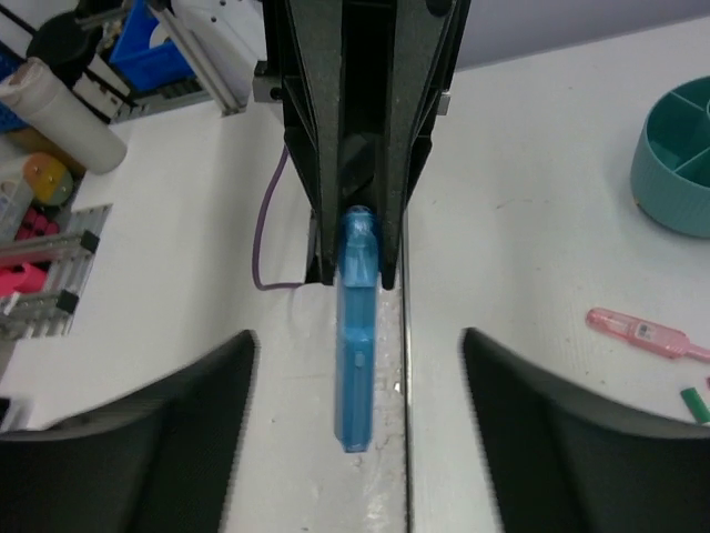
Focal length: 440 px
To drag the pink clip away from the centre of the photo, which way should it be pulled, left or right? right
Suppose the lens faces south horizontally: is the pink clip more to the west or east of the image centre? west
